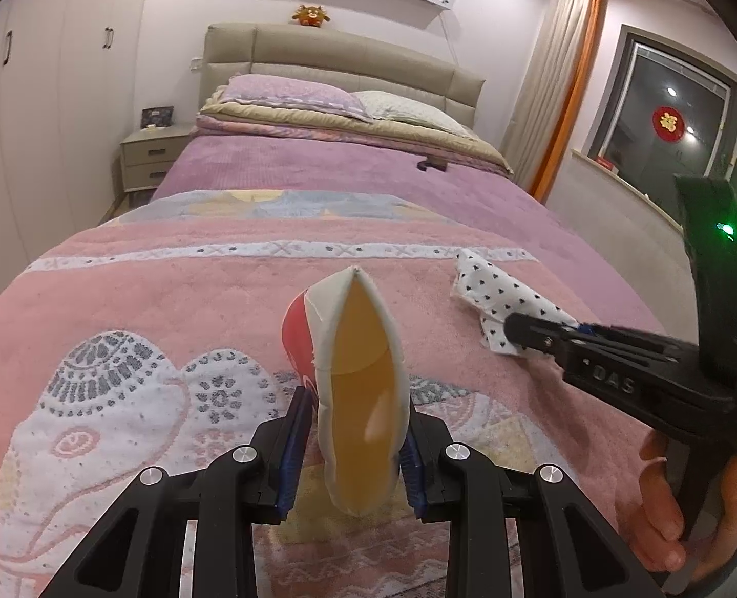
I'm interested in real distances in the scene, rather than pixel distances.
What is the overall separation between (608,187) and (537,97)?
922 mm

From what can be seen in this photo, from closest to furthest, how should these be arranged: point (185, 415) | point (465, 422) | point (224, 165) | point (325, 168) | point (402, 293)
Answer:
point (185, 415) < point (465, 422) < point (402, 293) < point (224, 165) < point (325, 168)

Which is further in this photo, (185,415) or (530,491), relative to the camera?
(185,415)

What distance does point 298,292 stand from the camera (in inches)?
7.36

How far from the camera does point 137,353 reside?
128mm

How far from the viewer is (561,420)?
163 millimetres

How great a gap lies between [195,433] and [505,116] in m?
2.939

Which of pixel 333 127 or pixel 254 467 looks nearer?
pixel 254 467

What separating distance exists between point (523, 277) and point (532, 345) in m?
0.117

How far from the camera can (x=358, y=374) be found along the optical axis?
0.080 meters

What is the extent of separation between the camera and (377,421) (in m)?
0.081

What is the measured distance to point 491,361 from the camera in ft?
0.611

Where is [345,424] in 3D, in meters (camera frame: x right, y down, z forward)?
(-0.006, 0.034, 0.081)

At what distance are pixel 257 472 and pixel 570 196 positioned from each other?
2.484 metres

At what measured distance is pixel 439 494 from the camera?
6.2 centimetres

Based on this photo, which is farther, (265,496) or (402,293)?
(402,293)

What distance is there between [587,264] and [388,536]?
1.241 meters

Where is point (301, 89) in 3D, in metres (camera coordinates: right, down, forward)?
(-0.307, -1.024, 1.264)

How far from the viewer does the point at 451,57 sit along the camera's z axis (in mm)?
1787

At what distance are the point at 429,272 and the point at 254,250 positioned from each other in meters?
0.128

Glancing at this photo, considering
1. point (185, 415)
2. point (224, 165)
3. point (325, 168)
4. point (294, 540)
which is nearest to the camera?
point (294, 540)

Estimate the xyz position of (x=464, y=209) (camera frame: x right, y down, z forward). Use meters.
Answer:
(0.312, -0.293, 0.966)

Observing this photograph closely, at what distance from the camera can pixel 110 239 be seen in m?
0.182
